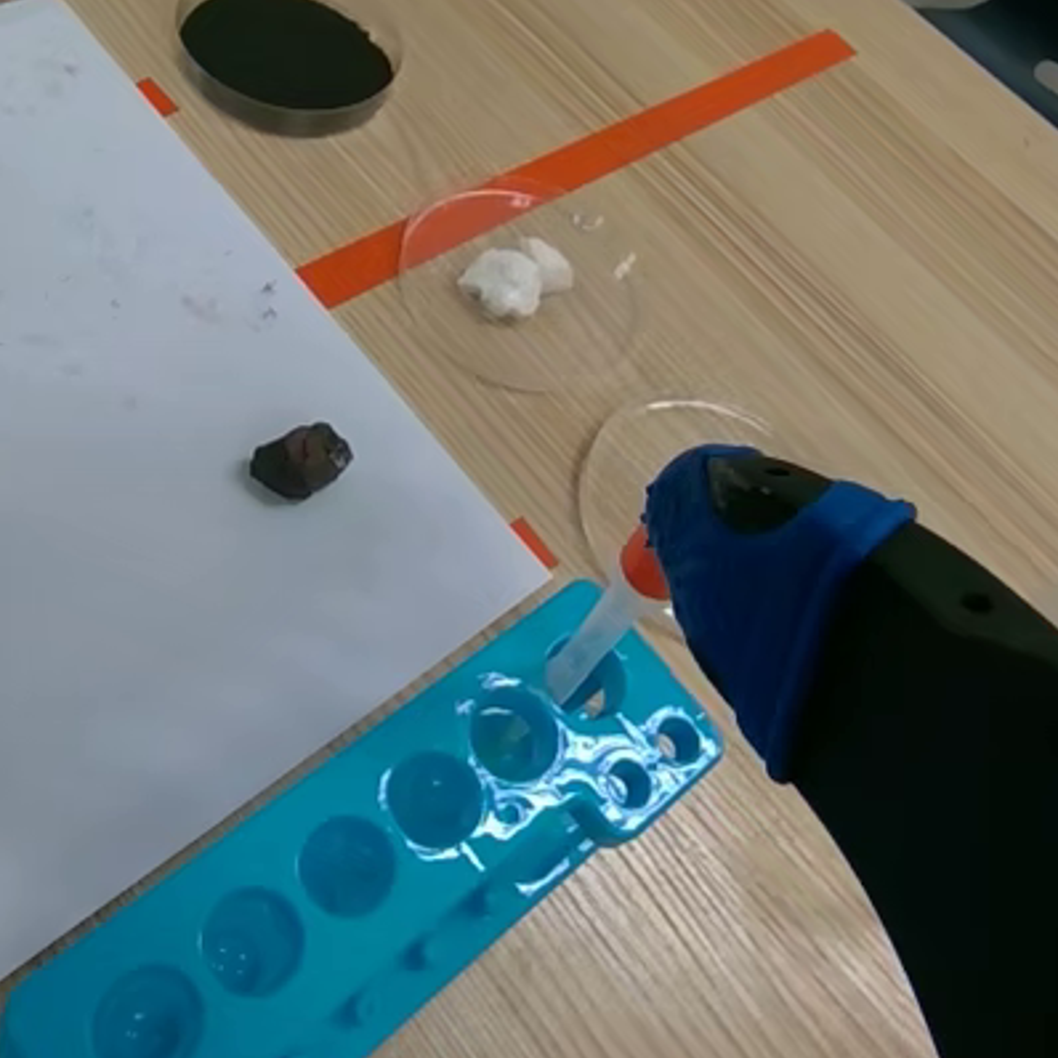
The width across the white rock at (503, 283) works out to 2.5 cm.
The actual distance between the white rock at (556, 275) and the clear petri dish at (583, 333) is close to 2.3 cm.
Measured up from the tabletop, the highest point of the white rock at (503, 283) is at 1.5 cm.
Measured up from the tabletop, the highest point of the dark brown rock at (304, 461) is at 2.0 cm.
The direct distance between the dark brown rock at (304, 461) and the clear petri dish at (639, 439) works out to 12.3 cm.
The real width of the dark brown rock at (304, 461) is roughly 1.9 cm.
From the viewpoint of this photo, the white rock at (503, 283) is 36.4 cm away.
